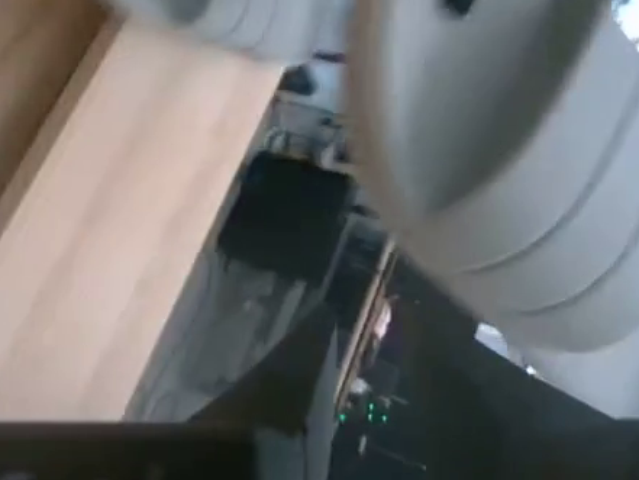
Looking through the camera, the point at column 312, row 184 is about 2.38 meters away.
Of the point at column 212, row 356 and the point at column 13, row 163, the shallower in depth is the point at column 13, row 163.
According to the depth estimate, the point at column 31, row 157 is 0.25 meters from the camera.
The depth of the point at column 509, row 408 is 0.06 meters.
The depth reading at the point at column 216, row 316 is 2.65 meters.
